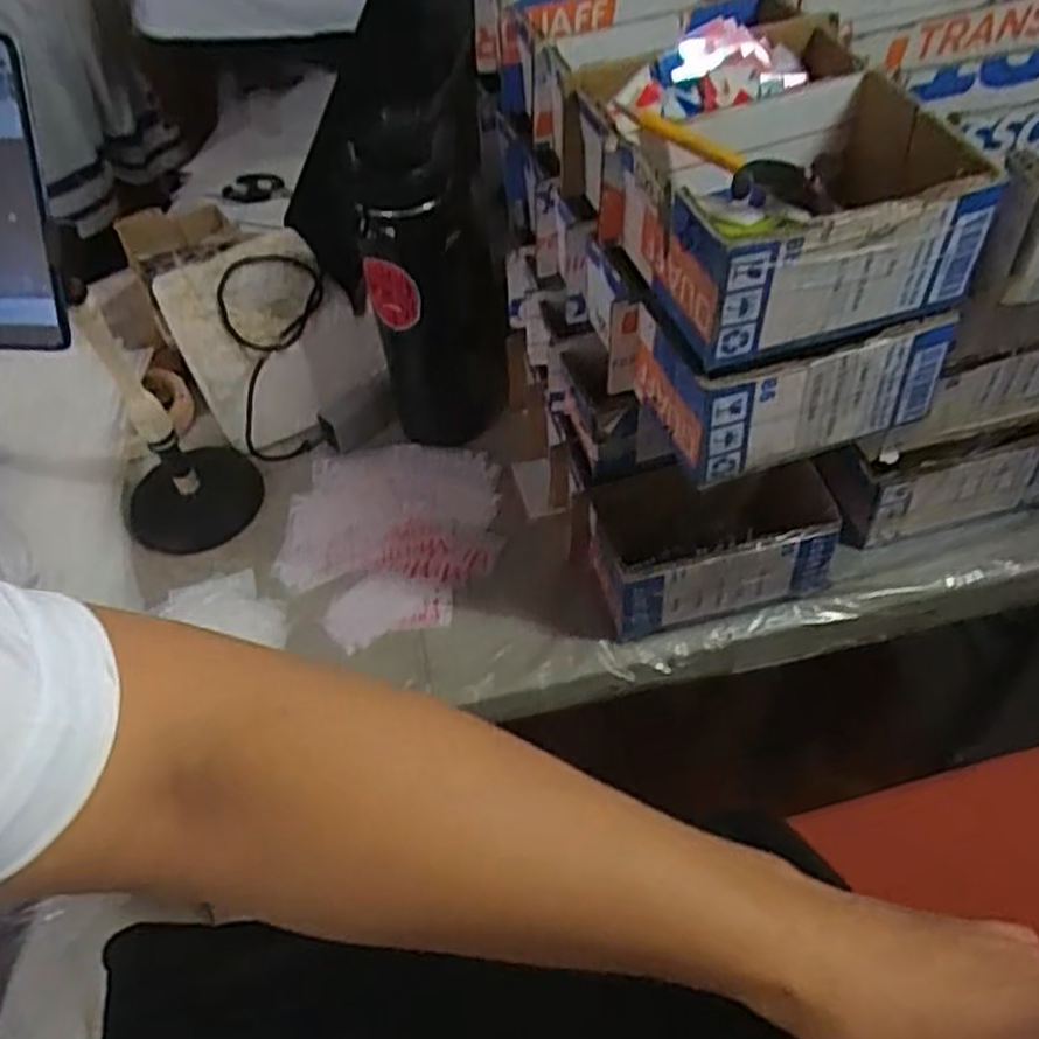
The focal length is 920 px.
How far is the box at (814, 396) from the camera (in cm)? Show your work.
Opposite edges: (633, 387), (936, 389)
Physical size: about 17.2 cm
Apparent size = sqrt((936 - 633)^2 + (389 - 387)^2) = 303 px
Distance = focal length * physical size / apparent size = 920 * 17.2 / 303 = 52.2 cm
